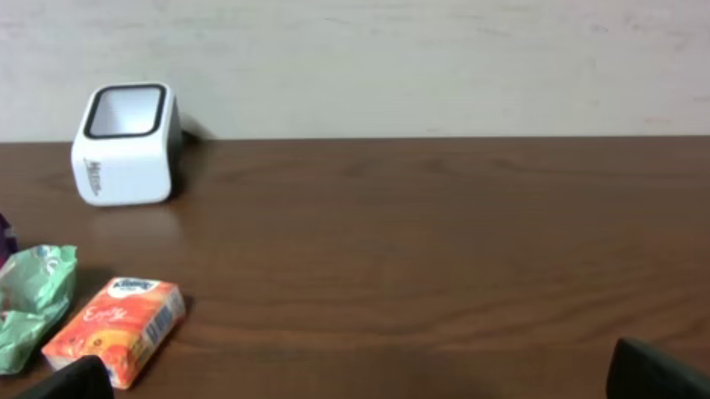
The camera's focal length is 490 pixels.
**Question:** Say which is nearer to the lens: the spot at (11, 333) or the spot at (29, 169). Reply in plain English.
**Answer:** The spot at (11, 333) is closest.

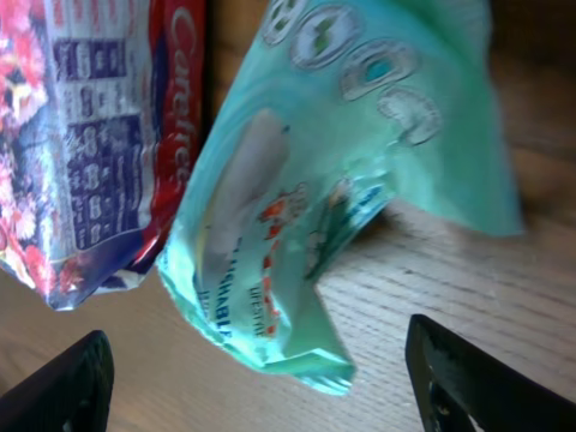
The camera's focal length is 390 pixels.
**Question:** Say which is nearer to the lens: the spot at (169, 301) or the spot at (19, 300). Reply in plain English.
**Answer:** The spot at (169, 301) is closest.

